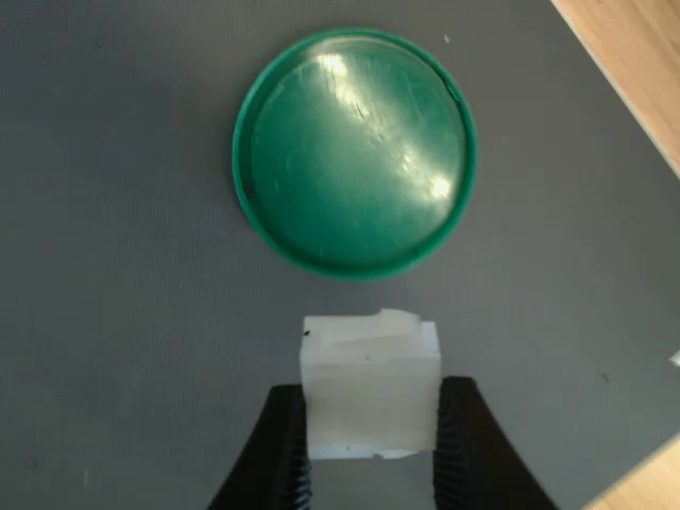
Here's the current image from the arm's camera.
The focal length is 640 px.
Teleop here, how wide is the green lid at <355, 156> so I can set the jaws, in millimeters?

about 85 mm

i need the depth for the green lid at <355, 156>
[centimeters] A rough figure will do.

about 23 cm

